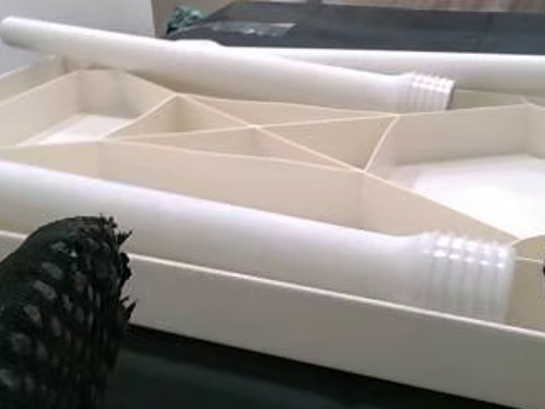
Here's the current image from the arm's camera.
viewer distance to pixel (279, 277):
25.1 centimeters
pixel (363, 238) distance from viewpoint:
25.3 centimeters
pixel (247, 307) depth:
24.9 centimeters
